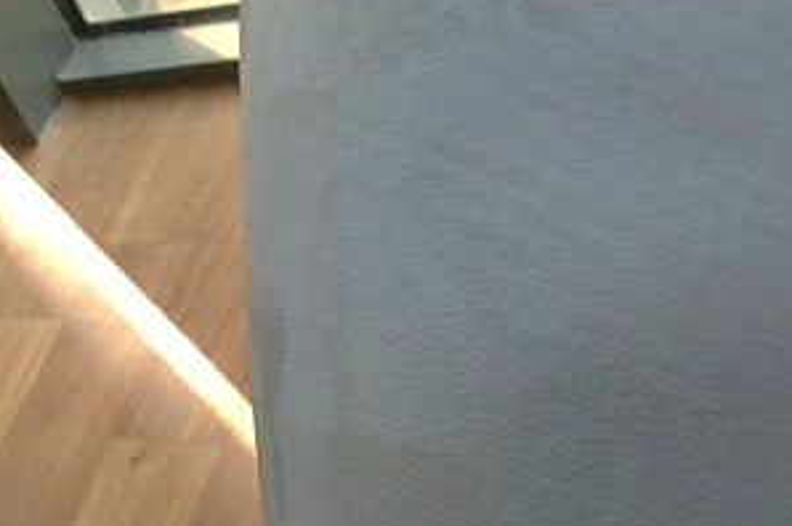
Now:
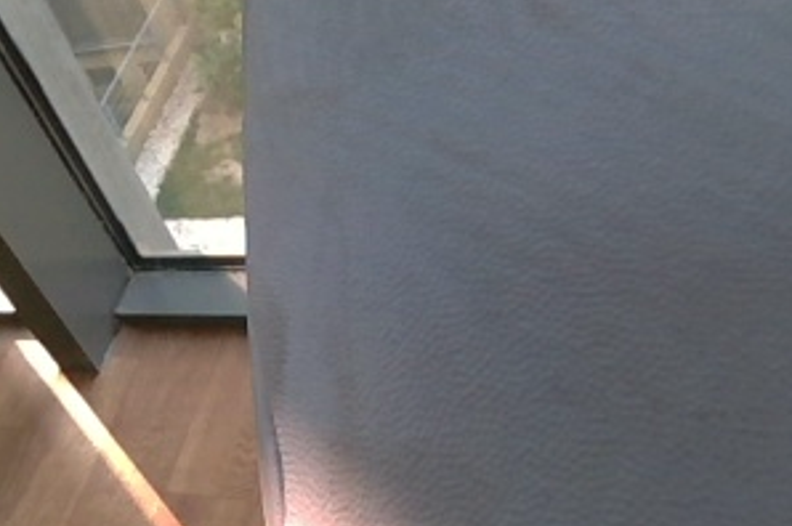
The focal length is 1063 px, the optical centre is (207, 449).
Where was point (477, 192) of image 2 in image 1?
moved
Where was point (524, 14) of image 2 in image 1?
moved
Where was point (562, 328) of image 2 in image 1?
moved
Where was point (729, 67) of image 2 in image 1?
moved
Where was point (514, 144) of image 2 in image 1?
moved
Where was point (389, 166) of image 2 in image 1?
moved
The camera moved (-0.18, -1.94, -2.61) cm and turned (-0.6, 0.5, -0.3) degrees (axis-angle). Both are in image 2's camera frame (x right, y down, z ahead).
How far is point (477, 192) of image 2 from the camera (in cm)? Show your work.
Match in image 1: it moved, so can't triangulate
Estimated depth ≈ 7.2 cm
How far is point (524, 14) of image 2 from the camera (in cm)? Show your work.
Match in image 1: it moved, so can't triangulate
Estimated depth ≈ 7.8 cm
